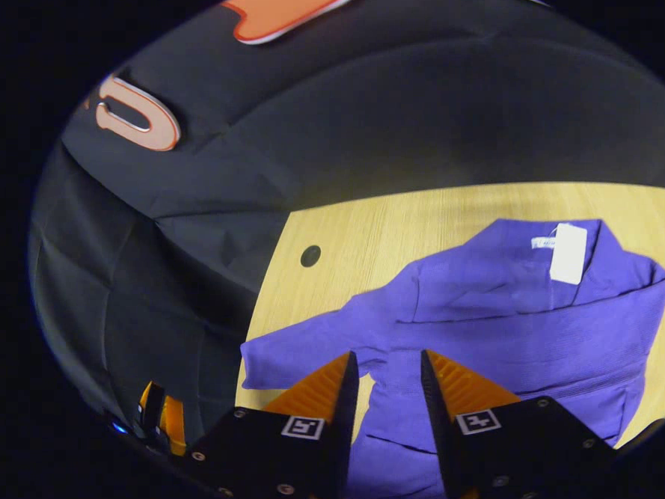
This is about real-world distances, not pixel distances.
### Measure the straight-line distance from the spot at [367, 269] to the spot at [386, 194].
~170 mm.

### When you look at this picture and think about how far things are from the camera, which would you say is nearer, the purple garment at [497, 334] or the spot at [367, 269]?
The purple garment at [497, 334].

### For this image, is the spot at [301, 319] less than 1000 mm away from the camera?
Yes.

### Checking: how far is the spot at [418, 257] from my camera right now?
~363 mm.

